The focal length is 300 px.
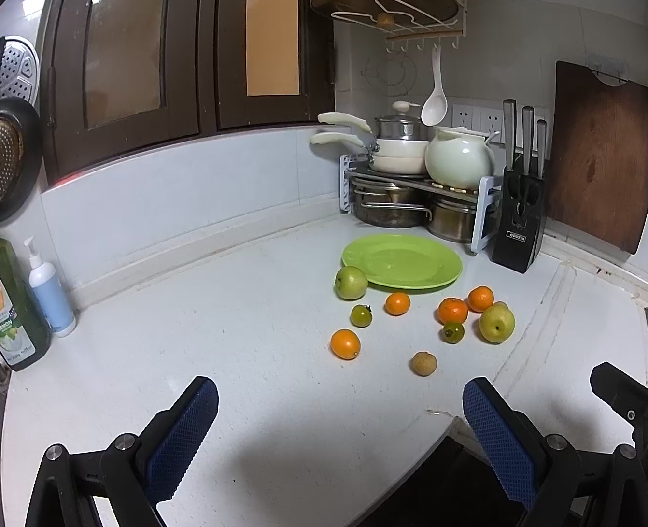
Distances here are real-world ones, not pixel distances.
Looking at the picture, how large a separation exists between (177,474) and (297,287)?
1.400 ft

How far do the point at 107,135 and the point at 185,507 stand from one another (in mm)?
649

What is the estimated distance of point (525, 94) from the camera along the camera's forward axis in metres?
0.507

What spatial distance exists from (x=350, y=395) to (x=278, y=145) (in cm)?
58.2

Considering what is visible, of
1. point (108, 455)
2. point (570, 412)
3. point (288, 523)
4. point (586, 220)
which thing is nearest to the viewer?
point (108, 455)

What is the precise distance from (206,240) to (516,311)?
0.614m

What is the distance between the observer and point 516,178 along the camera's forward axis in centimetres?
44.7

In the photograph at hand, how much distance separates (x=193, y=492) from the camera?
0.184m

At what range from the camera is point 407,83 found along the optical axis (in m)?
0.680

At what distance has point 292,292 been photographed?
0.473 metres

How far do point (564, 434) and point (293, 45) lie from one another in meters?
0.972

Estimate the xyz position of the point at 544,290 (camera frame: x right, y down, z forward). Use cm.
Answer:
(41.4, 3.9, 44.7)

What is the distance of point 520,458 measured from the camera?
5.3 cm

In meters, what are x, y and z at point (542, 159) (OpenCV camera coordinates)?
(0.366, -0.191, 0.387)

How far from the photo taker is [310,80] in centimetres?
72.3

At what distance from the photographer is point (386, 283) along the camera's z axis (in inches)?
17.94

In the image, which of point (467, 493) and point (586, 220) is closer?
point (467, 493)

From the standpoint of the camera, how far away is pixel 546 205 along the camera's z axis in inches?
19.27

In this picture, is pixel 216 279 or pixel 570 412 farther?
pixel 216 279

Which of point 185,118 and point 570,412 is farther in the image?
point 185,118

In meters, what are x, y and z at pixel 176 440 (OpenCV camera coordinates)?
(-0.045, 0.050, 0.068)

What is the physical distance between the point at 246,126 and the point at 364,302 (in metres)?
0.520

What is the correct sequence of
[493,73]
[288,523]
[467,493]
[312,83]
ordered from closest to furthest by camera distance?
[288,523]
[467,493]
[493,73]
[312,83]
